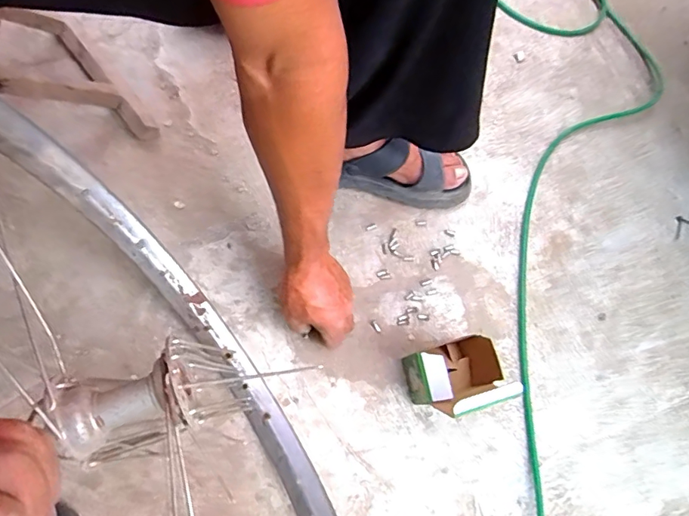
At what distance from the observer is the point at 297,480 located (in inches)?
20.20

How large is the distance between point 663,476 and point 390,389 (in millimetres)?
384

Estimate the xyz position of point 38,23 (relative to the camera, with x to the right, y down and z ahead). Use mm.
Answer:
(-450, -347, 691)

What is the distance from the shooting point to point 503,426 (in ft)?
2.037

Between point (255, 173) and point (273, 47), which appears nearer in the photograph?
point (273, 47)

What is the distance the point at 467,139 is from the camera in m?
0.554

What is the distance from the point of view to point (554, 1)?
3.075 ft

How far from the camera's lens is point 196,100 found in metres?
0.711

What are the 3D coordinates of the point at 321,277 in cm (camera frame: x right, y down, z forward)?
(-2.6, 2.2, 52.4)

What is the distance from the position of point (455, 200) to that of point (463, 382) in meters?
0.264

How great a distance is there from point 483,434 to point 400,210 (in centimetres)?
32.8

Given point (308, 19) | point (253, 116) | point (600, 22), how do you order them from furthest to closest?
point (600, 22)
point (253, 116)
point (308, 19)

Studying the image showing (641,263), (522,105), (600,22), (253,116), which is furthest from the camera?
(600,22)

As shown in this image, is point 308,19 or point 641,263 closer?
point 308,19

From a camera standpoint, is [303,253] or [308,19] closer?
[308,19]

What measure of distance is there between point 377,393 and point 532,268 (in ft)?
0.991

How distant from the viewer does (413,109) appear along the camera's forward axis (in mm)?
510

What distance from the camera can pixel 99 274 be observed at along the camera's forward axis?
2.033 feet

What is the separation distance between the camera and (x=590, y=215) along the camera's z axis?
2.480 ft

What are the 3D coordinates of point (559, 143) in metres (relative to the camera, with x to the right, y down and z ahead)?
(0.366, -0.195, 0.809)

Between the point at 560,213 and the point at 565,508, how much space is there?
42.0cm

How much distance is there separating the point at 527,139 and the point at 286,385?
0.561m

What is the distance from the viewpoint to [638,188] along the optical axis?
798mm
